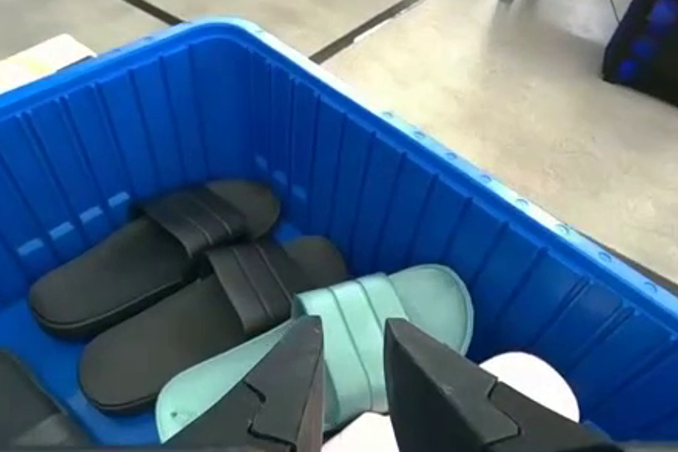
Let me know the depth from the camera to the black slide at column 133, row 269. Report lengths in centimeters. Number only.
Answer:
51.3
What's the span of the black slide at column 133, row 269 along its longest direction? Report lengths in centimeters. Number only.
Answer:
26.2
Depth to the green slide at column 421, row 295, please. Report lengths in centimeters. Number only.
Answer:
39.9
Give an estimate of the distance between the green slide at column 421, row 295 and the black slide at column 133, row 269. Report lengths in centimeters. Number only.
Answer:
29.3
